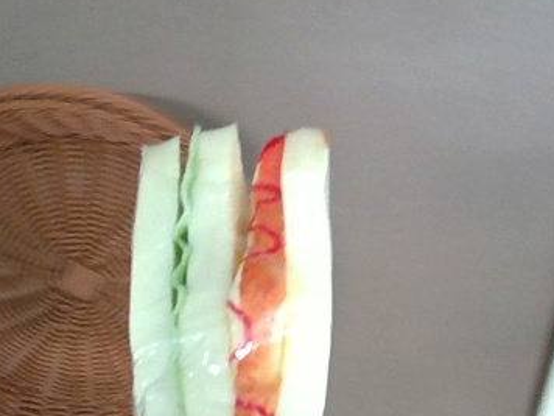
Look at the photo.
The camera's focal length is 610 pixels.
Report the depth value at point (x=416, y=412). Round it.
Roughly 50cm.
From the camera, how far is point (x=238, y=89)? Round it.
Roughly 45cm.
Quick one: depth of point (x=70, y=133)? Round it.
Roughly 44cm.
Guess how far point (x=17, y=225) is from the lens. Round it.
Roughly 46cm.
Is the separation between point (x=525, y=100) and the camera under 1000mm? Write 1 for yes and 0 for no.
1
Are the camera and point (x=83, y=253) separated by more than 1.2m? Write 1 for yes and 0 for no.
0
